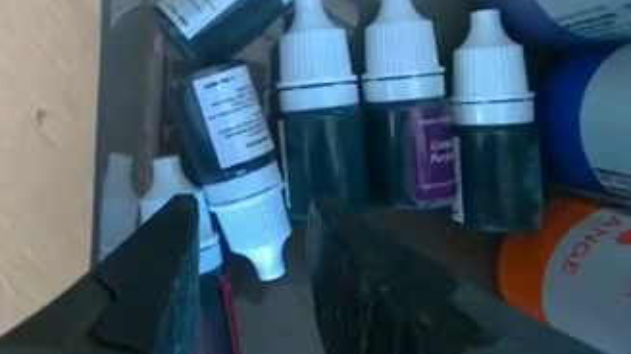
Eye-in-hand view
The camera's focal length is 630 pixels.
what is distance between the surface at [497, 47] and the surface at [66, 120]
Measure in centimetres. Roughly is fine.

10 centimetres

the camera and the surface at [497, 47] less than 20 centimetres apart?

yes

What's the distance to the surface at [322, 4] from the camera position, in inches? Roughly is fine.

6 inches

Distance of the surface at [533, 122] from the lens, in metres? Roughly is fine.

0.14 metres

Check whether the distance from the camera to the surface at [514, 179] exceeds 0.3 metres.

no

